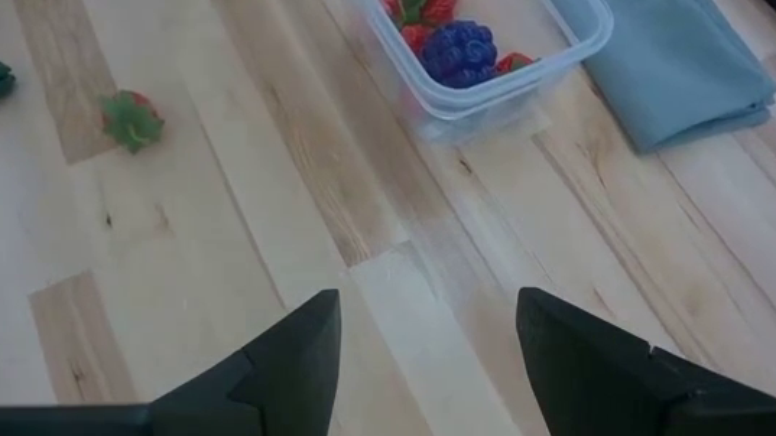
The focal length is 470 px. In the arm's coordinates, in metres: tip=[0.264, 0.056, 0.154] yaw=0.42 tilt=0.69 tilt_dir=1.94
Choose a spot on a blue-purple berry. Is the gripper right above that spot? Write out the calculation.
Blue-purple berry: at (460, 49)
Going straight down, the gripper lands at: (393, 354)
Gap right in the image ~ 0.040 m
Gap up in the image ~ 0.180 m
Image right, in the arm's axes = (cos(yaw), sin(yaw)) = (cos(0.42), sin(0.42)) = (0.913, 0.408)
Image up, in the arm's axes = (-sin(yaw), cos(yaw)) = (-0.408, 0.913)
Move = gap right * image right + gap up * image up = 0.040 * (0.913, 0.408) + 0.180 * (-0.408, 0.913) = (-0.037, 0.181) m
Target = tip + move = (0.264, 0.056) + (-0.037, 0.181) = (0.227, 0.237) m
Distance to move = sqrt((-0.037)**2 + 0.181**2) = 0.185 m
Lined up (within 0.02 m)? 0.185 >= 0.02, so no
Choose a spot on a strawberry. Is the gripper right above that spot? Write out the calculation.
Strawberry: at (418, 29)
Going straight down, the gripper lands at: (393, 354)
Gap right in the image ~ 0.016 m
Gap up in the image ~ 0.210 m
Image right, in the arm's axes = (cos(yaw), sin(yaw)) = (cos(0.42), sin(0.42)) = (0.913, 0.408)
Image up, in the arm's axes = (-sin(yaw), cos(yaw)) = (-0.408, 0.913)
Move = gap right * image right + gap up * image up = 0.016 * (0.913, 0.408) + 0.210 * (-0.408, 0.913) = (-0.071, 0.198) m
Target = tip + move = (0.264, 0.056) + (-0.071, 0.198) = (0.193, 0.254) m
Distance to move = sqrt((-0.071)**2 + 0.198**2) = 0.210 m
Lined up (within 0.02 m)? 0.210 >= 0.02, so no
